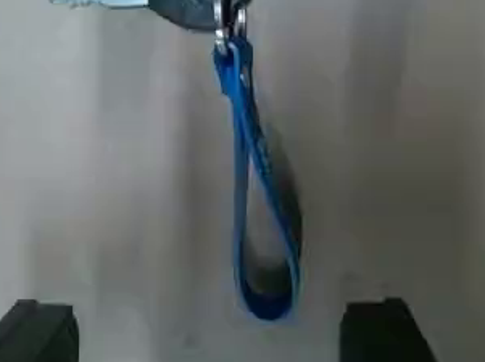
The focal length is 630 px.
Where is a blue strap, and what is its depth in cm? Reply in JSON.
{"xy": [269, 301], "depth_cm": 22.3}
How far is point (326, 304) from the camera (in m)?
0.226
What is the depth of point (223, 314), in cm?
22.6
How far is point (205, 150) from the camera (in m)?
0.218
